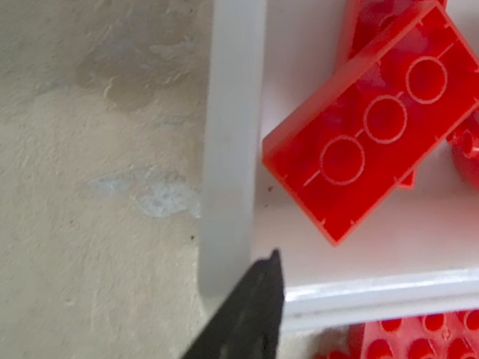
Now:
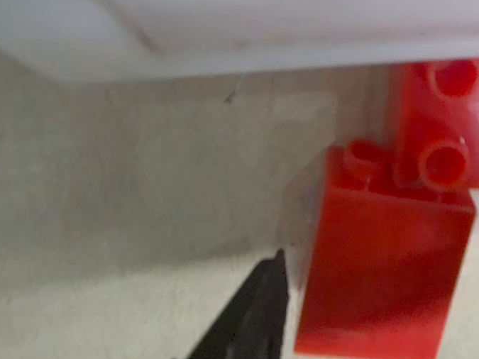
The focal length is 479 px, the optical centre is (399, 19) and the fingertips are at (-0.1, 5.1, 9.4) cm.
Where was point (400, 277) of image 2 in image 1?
out of view
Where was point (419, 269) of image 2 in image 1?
out of view
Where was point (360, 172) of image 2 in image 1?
out of view
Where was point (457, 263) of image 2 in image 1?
out of view
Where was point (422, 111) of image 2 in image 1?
[374, 339]
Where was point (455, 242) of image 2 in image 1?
out of view
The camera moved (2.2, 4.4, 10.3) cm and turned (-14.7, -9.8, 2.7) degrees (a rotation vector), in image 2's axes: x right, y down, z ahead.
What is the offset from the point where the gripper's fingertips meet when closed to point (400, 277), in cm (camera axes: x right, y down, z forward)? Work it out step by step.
In image 1: out of view, so can't triangulate
Depth by eye: about 10.1 cm
Right of the camera: about 0.0 cm
Down from the camera: about 5.1 cm
From the fingertips = (right, down, depth) - fingertips = (0.0, 5.1, 10.1) - (-0.1, 5.1, 9.4) = (0.1, 0.0, 0.7) cm
Between the fingers? maybe
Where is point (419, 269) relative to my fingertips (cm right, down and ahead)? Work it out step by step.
In image 1: out of view, so can't triangulate
Depth by eye: about 10.1 cm
Right of the camera: about 0.4 cm
Down from the camera: about 5.0 cm
From the fingertips = (right, down, depth) - fingertips = (0.4, 5.0, 10.1) - (-0.1, 5.1, 9.4) = (0.5, -0.1, 0.7) cm
Between the fingers? maybe
